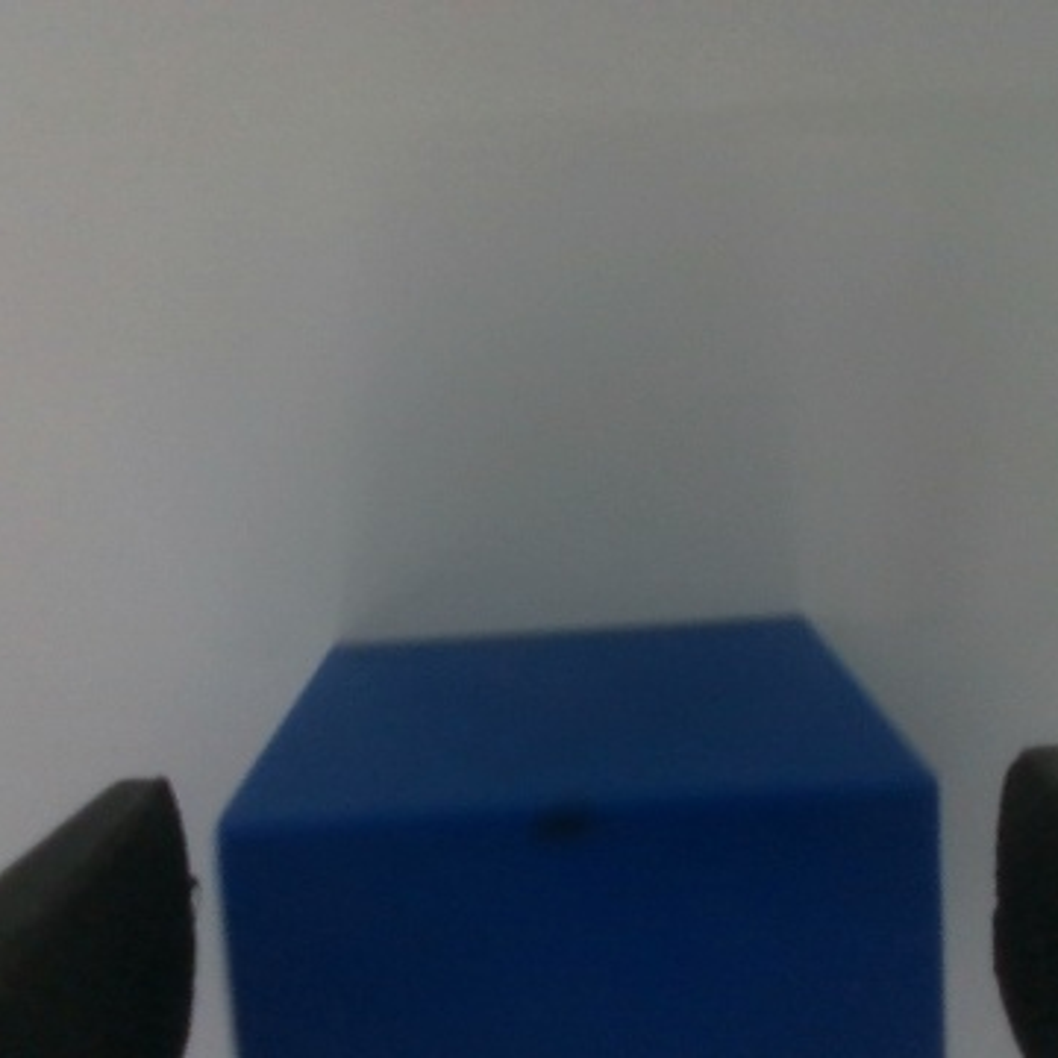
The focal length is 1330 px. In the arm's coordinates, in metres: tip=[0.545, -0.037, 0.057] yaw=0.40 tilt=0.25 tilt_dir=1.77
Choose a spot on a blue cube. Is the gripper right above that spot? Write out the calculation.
Blue cube: at (577, 853)
Spot straight below the gripper: (604, 875)
Error right in the image ≈ -0.003 m
Error up in the image ≈ 0.007 m
Image right, in the arm's axes = (cos(yaw), sin(yaw)) = (cos(0.40), sin(0.40)) = (0.921, 0.389)
Image up, in the arm's axes = (-sin(yaw), cos(yaw)) = (-0.389, 0.921)
Move = error right * image right + error up * image up = -0.003 * (0.921, 0.389) + 0.007 * (-0.389, 0.921) = (-0.005, 0.005) m
New position = tip + move = (0.545, -0.037) + (-0.005, 0.005) = (0.540, -0.032) m
Length of the move = sqrt((-0.005)^2 + 0.005^2) = 0.007 m
Lined up (within 0.02 m)? 0.007 < 0.02, so yes
